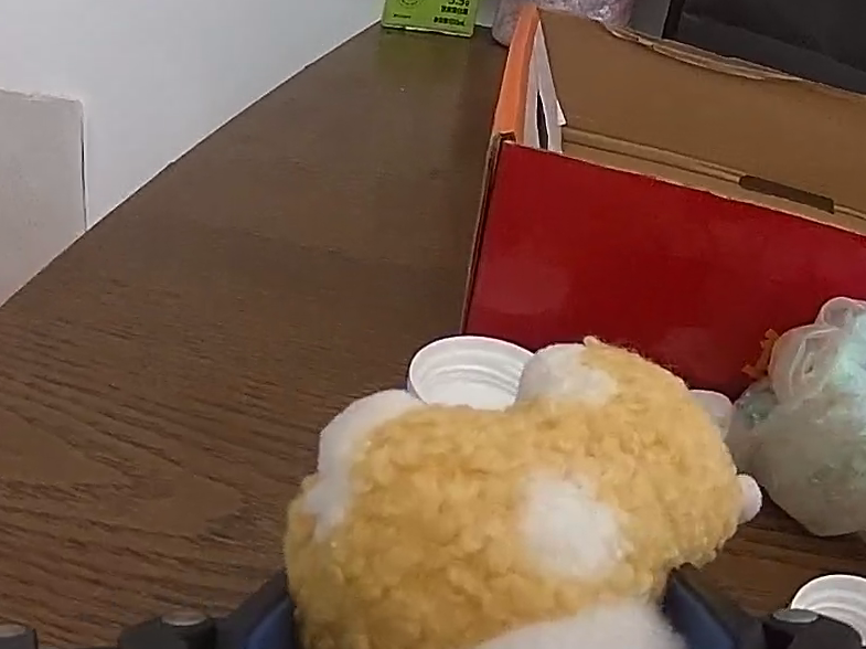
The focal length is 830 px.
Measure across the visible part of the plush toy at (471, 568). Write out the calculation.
Real size ≈ 6.0 cm
Endpoints: (285, 552), (662, 586)
Size in the image = sqrt((662 - 285)^2 + (586 - 552)^2) = 379 px
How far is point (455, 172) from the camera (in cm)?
37.6
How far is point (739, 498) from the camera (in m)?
0.162
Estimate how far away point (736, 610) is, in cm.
11.5
